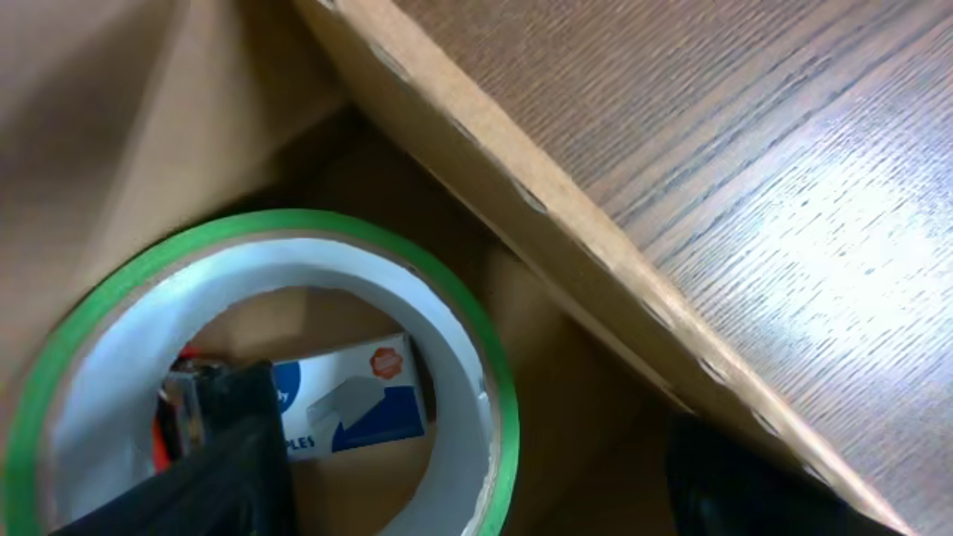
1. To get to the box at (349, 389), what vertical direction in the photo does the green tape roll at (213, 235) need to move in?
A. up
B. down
B
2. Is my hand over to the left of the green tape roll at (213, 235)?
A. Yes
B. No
B
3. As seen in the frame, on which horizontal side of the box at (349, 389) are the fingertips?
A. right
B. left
A
